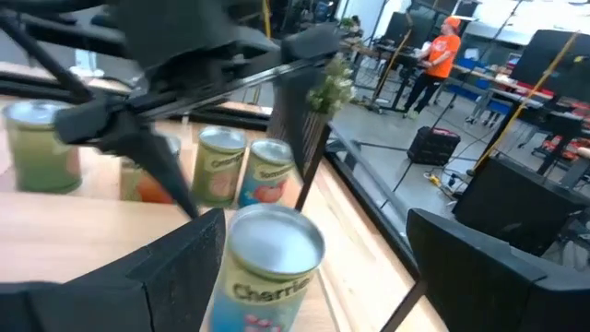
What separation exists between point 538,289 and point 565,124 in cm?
309.1

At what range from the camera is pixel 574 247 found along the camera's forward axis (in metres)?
2.497

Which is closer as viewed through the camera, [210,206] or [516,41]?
[210,206]

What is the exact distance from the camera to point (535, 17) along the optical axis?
4.162 metres

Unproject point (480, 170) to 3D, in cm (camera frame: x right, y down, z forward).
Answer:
(150.7, 2.0, 238.0)

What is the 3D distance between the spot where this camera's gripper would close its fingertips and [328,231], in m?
0.370

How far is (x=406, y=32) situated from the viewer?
4054 mm

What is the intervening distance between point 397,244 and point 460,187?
9.390 ft

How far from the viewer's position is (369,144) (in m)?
3.278

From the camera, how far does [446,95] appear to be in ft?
15.908

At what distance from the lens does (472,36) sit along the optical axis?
4.455 meters

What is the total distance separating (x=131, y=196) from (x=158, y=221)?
0.058 m

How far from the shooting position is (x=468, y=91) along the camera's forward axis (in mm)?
4694

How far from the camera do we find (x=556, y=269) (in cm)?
6.2

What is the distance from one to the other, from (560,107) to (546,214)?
34.49 inches

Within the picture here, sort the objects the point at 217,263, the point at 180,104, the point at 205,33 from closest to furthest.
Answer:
the point at 217,263 < the point at 205,33 < the point at 180,104

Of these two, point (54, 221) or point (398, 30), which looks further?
point (398, 30)

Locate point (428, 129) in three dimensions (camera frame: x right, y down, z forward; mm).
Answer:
(1425, -403, 3139)

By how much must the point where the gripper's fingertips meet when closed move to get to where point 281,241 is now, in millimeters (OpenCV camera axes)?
(-19, 34, 103)

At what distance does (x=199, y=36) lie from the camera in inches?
5.66

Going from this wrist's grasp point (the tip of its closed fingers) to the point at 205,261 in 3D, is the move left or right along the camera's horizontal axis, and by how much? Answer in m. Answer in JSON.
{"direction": "left", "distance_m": 0.036}

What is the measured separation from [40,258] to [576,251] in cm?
345.1

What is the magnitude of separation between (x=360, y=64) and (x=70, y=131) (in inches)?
185.72

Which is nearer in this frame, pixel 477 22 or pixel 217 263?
pixel 217 263

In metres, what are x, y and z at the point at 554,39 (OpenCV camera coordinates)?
(1.985, -0.977, 2.247)

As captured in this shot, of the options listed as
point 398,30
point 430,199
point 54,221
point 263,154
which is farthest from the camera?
point 398,30

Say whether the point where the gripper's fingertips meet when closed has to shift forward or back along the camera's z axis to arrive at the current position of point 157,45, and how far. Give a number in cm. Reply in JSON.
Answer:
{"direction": "forward", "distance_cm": 3.3}
